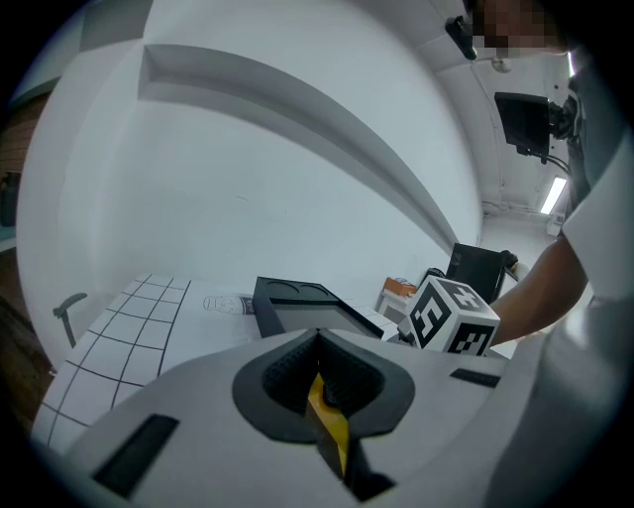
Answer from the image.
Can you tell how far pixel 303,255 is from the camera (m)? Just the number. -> 0.659
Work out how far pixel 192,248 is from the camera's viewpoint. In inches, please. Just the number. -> 17.2
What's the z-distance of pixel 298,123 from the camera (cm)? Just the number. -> 49.9
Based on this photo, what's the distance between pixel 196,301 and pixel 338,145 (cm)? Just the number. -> 81.2
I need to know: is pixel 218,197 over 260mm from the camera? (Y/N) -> Y
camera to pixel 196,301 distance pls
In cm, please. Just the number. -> 32.2
